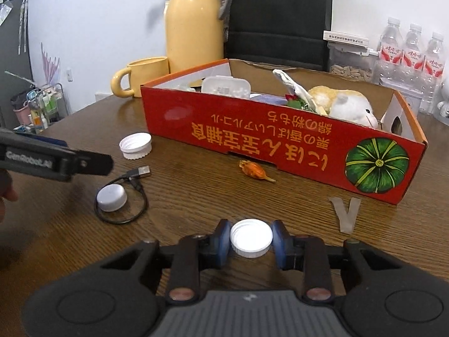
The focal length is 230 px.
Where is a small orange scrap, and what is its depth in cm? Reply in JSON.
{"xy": [249, 168], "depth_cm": 22.8}
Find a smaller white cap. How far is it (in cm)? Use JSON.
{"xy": [112, 198], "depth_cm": 18.3}
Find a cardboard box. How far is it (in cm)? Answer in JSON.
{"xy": [370, 162], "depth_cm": 19.0}
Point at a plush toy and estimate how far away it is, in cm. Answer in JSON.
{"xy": [351, 105], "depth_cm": 25.3}
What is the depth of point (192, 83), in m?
0.356
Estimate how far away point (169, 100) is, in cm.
25.5
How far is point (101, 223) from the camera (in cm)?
17.0
